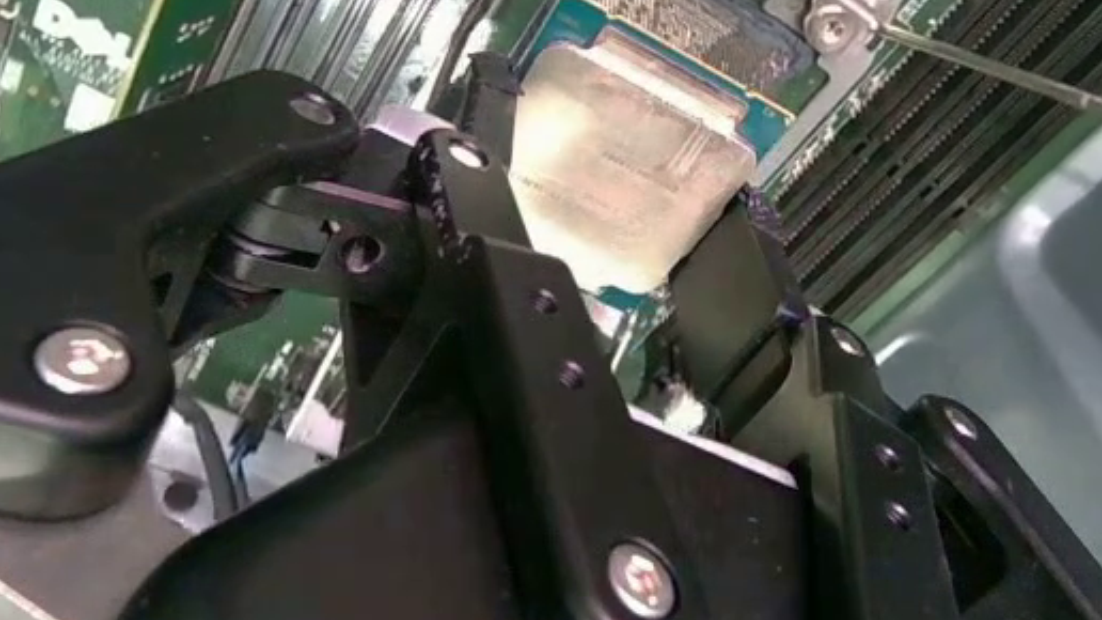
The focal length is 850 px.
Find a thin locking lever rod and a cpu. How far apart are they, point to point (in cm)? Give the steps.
Thin locking lever rod: at (1049, 90), depth: about 12.7 cm
Cpu: at (631, 161), depth: about 14.4 cm
Gap across the image: about 6.3 cm
Depth gap = 14.4 - 12.7 = 1.7 cm
Total distance = sqrt(gap across the image^2 + depth gap^2) = sqrt(6.3^2 + 1.7^2) = 6.5 cm
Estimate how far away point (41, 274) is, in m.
0.064
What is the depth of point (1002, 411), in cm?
17.4
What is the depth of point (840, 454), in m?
0.090
